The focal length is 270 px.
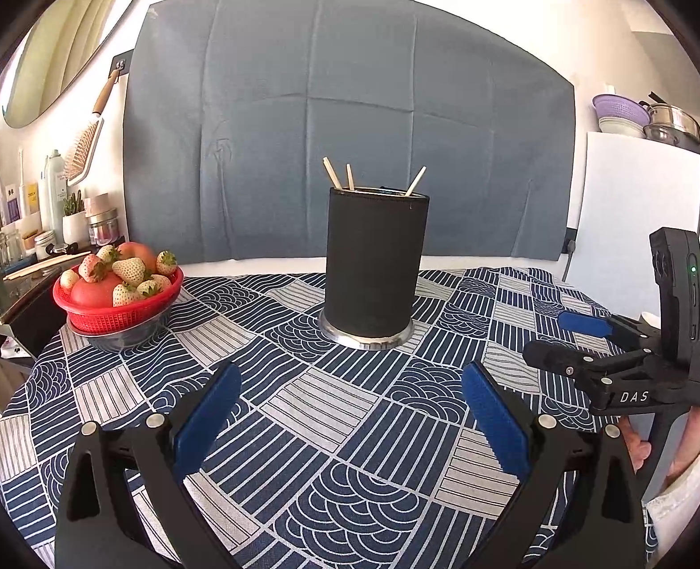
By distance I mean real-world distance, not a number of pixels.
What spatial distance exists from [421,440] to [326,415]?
78 mm

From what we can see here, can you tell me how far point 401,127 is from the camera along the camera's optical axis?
461 millimetres

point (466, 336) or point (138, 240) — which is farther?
point (138, 240)

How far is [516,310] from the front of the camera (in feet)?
1.283

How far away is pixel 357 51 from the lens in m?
0.381

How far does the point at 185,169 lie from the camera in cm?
40.6

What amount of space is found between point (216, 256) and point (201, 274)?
4.9cm

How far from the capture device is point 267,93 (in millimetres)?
385

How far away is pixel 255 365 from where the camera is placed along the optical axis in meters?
0.248

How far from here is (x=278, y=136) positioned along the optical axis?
1.389 ft

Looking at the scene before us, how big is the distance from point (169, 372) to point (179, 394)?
0.114ft

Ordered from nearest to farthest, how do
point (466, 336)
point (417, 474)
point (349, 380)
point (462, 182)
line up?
point (417, 474) < point (349, 380) < point (466, 336) < point (462, 182)

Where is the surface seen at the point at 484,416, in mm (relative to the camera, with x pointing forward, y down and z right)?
(83, 48, 49)

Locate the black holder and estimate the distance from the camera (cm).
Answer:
(376,264), 25.9 cm

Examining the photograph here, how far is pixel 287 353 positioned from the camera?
0.890 ft

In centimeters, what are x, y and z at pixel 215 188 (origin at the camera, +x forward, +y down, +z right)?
(43.6, -17.5, -24.7)

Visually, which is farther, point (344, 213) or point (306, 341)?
point (306, 341)

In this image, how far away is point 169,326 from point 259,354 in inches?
5.16
